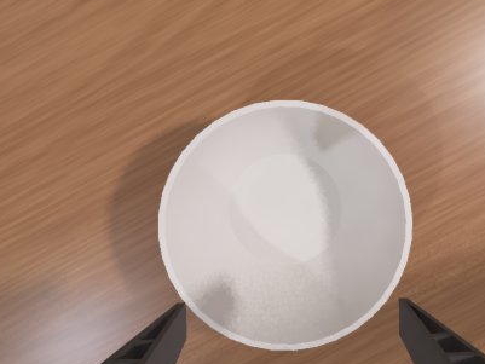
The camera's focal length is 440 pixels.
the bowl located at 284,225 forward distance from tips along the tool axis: 10 cm.
